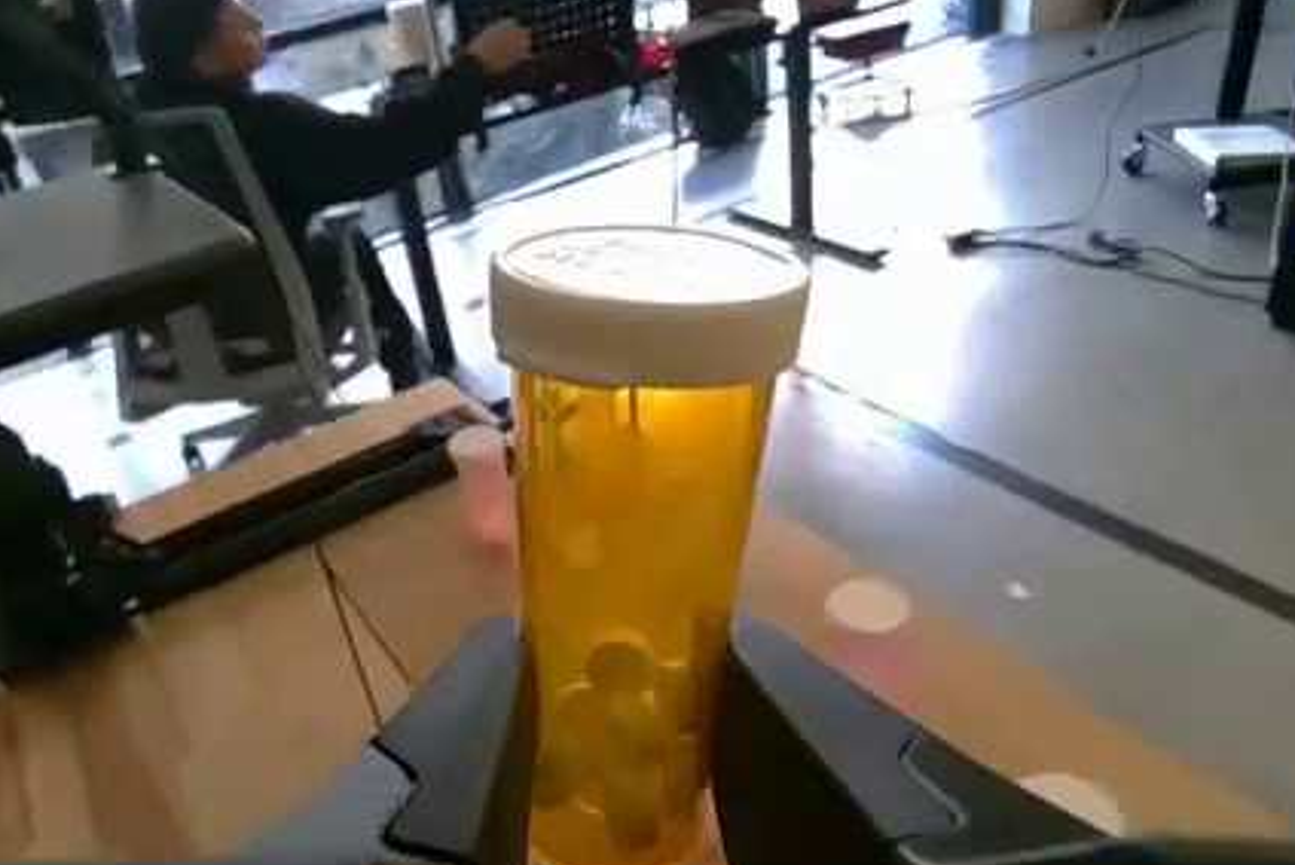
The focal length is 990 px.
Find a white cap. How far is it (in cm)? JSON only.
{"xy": [649, 313], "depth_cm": 7.4}
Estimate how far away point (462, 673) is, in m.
0.088
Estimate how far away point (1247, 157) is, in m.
2.932
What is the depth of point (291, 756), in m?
0.614
